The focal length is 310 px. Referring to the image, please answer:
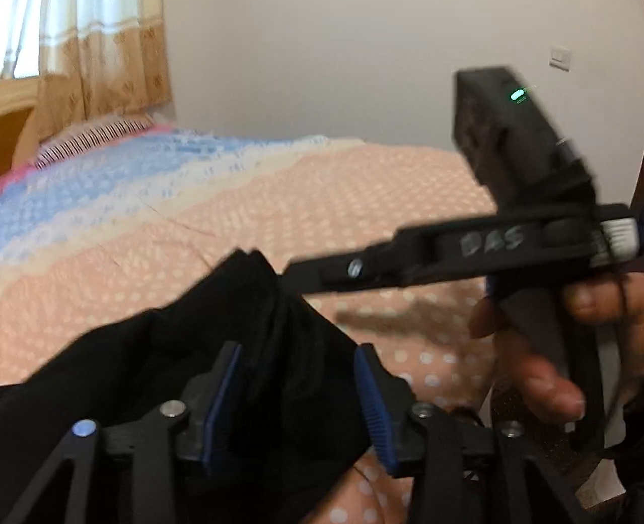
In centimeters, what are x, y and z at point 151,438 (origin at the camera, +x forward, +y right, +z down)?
(5.5, -3.9, 4.1)

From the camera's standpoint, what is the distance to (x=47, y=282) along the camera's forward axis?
0.274 meters

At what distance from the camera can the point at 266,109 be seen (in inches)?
64.75

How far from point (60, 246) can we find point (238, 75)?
5.579 feet

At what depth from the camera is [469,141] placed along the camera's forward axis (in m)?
0.172

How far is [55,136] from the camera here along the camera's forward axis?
1.059 m

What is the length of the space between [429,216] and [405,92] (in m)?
1.111

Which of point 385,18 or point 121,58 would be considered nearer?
point 385,18

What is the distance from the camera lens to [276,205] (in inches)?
16.08

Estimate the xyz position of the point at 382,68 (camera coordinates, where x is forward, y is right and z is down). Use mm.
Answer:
(1170, 286, -862)

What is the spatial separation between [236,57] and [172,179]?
4.863 feet

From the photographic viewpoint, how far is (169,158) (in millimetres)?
714

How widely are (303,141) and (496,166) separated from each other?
24.27 inches

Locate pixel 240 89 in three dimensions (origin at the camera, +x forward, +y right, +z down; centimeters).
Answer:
(166.9, -48.4, -108.1)

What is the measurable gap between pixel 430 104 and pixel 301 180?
99.7 cm

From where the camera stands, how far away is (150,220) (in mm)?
412

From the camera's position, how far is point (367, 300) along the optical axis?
0.256 m

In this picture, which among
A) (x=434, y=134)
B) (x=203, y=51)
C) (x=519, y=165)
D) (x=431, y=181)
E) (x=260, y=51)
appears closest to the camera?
(x=519, y=165)

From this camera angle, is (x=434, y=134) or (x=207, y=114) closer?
(x=434, y=134)

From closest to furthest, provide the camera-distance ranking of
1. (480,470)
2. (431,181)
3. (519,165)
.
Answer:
(480,470), (519,165), (431,181)

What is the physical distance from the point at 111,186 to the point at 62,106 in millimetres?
1229

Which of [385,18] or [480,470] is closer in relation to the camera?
[480,470]

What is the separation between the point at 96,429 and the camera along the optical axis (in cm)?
5.4
